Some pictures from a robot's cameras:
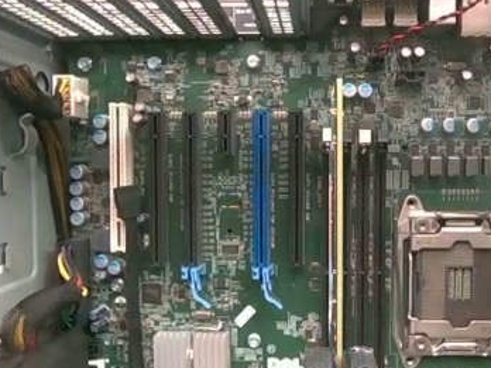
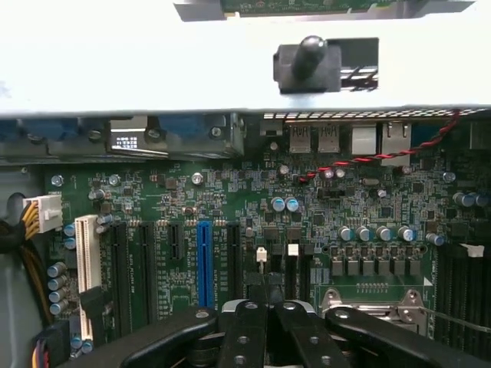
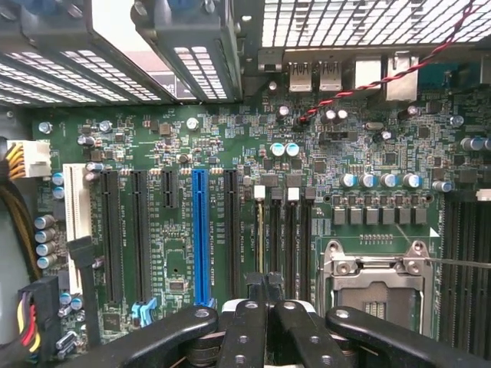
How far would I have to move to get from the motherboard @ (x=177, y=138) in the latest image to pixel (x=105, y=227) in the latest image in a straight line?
7.8 centimetres

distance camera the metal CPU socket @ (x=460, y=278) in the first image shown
31.1 centimetres

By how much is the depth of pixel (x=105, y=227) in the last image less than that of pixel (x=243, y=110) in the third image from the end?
12.6 centimetres

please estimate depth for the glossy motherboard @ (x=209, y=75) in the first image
33.2 centimetres

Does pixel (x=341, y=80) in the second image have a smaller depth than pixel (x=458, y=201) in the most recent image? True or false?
true

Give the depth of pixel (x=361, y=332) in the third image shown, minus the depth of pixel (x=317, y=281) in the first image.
-23.5 centimetres

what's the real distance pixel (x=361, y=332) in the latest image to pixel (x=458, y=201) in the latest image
14.0 centimetres

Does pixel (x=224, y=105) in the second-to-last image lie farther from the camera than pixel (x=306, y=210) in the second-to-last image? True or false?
false

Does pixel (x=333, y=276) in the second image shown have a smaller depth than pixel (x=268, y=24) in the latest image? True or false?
false

